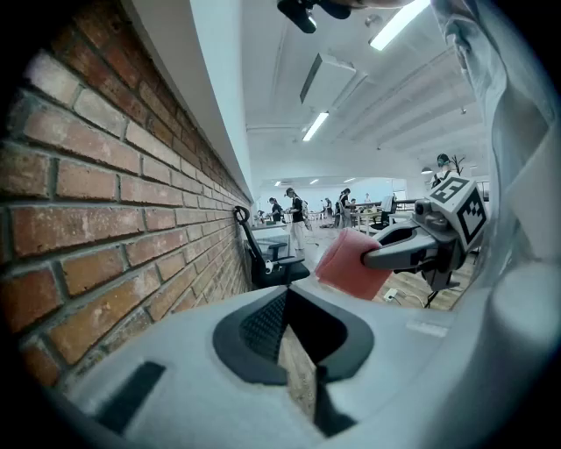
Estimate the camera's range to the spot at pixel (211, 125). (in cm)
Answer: 41.9 cm
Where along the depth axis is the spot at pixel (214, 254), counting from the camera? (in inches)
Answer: 23.4 in
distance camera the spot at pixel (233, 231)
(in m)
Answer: 1.121 m
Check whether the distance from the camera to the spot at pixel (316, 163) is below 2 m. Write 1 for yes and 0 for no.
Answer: 0
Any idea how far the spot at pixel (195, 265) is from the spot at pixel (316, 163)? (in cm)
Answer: 433.1 cm
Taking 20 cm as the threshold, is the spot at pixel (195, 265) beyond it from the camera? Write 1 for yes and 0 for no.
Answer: 1
